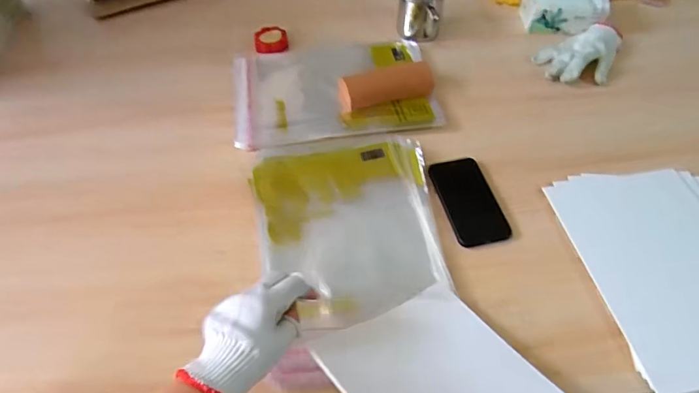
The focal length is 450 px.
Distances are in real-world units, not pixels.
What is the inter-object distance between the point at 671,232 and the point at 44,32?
116.4 cm

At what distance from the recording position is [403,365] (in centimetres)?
50.5

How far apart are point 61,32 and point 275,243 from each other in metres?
0.698

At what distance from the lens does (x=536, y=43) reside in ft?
2.877

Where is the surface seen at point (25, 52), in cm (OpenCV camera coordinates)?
(-62.3, -27.7, 86.7)

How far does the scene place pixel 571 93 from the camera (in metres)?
0.773

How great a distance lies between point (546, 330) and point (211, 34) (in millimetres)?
859

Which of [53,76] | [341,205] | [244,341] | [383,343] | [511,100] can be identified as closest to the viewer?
[244,341]

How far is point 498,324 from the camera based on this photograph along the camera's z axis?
0.555 metres

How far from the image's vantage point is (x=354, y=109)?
29.44 inches

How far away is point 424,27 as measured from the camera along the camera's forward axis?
0.846 m

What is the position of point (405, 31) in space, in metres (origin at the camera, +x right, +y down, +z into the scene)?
(0.107, -0.317, 0.866)

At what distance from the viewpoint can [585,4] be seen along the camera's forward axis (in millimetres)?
828

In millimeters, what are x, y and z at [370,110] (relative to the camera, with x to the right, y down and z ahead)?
(34, -142, 747)

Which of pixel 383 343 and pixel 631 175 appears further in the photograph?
pixel 631 175

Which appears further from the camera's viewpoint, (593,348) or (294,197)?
(294,197)

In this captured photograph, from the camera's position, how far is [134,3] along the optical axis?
0.963m

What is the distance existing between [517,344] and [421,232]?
18.0 centimetres

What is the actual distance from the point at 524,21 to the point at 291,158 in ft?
1.793

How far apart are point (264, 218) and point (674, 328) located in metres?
0.596

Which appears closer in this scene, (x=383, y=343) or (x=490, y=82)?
(x=383, y=343)

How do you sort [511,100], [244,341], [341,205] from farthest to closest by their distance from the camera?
1. [511,100]
2. [341,205]
3. [244,341]

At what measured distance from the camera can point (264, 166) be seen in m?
0.674
